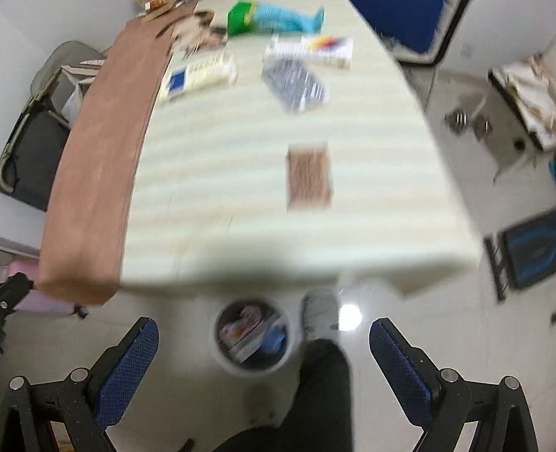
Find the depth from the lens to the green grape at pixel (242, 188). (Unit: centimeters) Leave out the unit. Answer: No green grape in this image.
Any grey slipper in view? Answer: Yes.
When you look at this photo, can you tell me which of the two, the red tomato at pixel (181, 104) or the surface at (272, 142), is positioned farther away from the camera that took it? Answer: No red tomato in this image.
